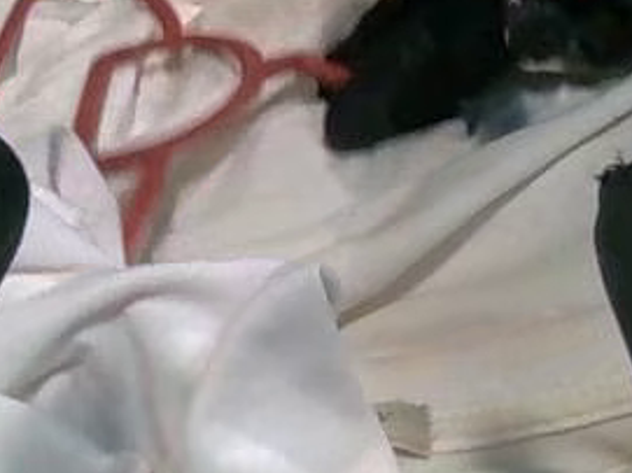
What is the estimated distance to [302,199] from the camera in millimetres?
263

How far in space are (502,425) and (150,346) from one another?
0.07 m

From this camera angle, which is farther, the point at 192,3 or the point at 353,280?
the point at 192,3

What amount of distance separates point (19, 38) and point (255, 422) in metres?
0.31

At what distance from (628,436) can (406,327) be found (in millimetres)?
55

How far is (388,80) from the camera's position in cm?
26.5

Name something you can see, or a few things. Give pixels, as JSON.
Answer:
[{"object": "hanger", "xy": [129, 80]}]

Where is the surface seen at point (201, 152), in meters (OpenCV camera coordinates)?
(-0.036, -0.026, 0.290)

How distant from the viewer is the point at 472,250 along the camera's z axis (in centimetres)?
23.1

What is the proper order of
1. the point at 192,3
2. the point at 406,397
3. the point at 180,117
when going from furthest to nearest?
1. the point at 192,3
2. the point at 180,117
3. the point at 406,397

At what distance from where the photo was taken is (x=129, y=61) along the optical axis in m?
0.36

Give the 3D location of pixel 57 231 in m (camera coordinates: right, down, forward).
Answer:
(-0.058, -0.001, 0.209)

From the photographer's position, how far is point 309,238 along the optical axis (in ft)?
0.82

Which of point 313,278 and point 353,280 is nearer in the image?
point 313,278

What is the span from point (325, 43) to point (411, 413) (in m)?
0.14

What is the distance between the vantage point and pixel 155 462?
0.574ft

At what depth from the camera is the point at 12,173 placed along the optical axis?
0.10m

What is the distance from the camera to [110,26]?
397 mm
